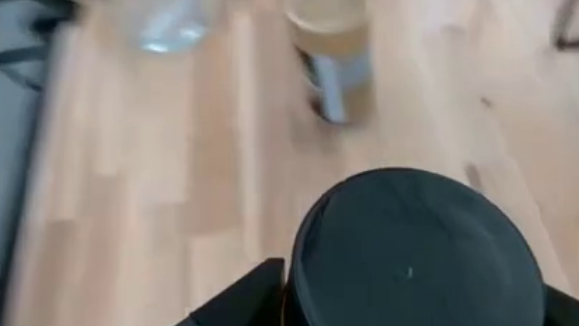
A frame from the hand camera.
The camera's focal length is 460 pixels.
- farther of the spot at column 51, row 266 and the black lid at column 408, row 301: The spot at column 51, row 266
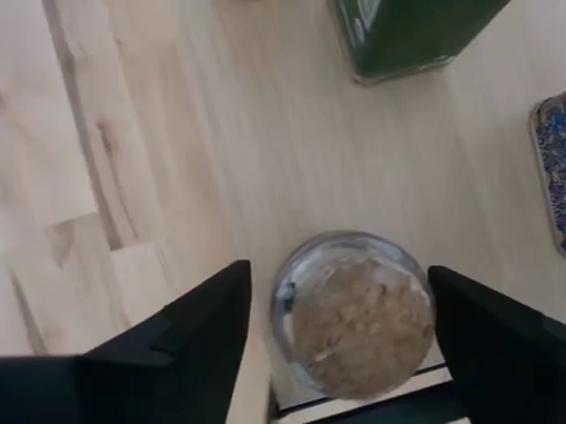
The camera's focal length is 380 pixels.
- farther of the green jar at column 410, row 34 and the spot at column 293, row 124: The spot at column 293, row 124
